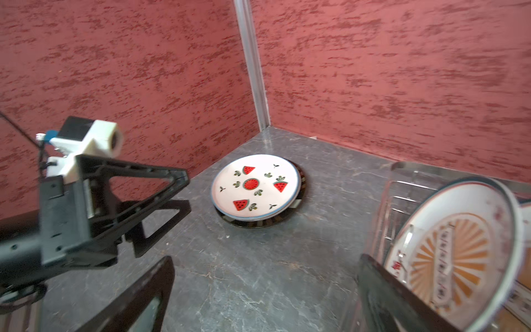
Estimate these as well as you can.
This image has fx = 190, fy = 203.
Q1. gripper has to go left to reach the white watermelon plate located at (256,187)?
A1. Yes

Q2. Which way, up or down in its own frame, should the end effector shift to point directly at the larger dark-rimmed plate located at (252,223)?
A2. down

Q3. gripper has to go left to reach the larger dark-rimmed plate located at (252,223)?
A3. Yes

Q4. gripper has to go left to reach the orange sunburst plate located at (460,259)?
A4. No

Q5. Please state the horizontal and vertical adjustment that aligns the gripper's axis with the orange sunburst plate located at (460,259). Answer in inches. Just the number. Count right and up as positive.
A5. 7.5, -2.8

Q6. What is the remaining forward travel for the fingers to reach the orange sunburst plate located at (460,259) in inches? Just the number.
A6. 2.2

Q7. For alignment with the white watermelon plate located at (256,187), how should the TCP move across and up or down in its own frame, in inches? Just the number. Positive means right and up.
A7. -0.4, -6.4

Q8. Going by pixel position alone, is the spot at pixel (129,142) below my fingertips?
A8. No

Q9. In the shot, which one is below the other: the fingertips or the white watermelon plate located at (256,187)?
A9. The fingertips

